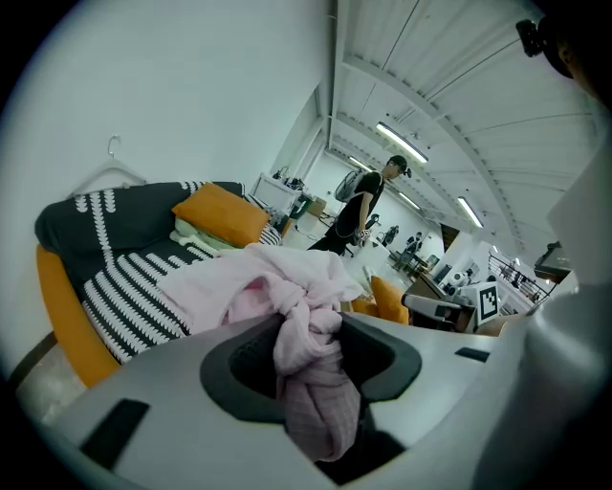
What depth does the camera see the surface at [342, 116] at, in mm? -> 2782
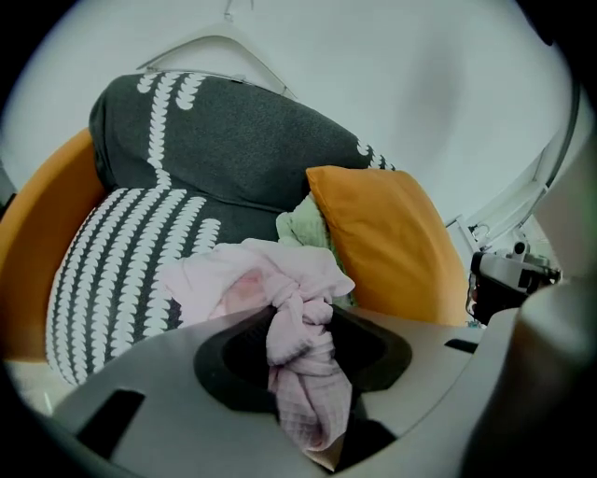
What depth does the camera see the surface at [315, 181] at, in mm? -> 296
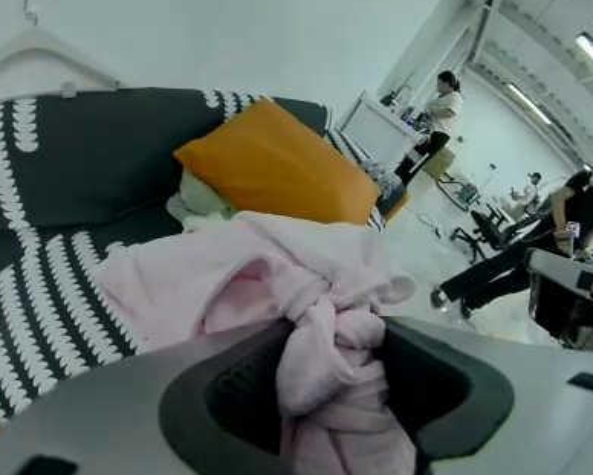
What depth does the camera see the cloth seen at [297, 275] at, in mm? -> 113
